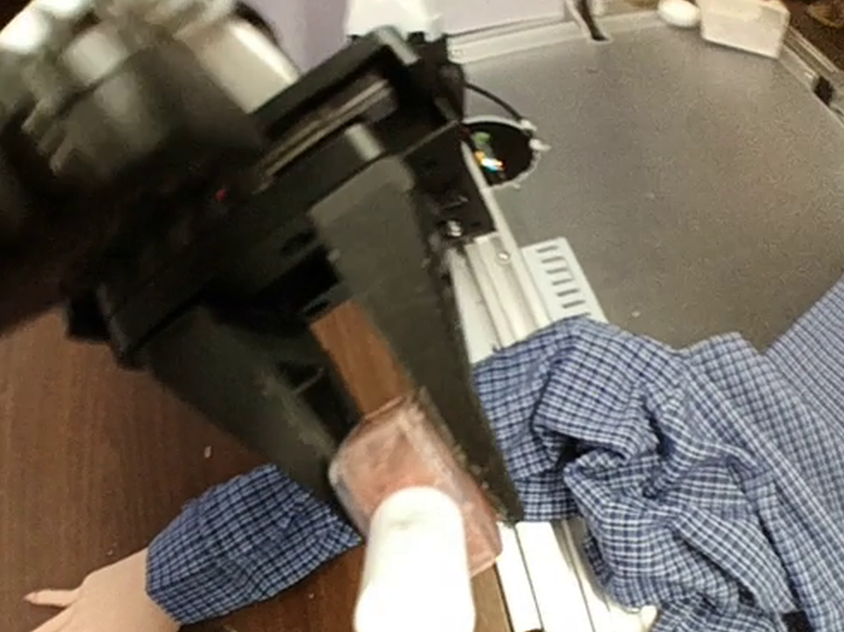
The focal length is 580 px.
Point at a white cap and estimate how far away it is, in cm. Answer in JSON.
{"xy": [414, 612], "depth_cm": 7.1}
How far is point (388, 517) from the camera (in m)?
0.09
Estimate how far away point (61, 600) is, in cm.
37.6
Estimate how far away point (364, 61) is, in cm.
10.7
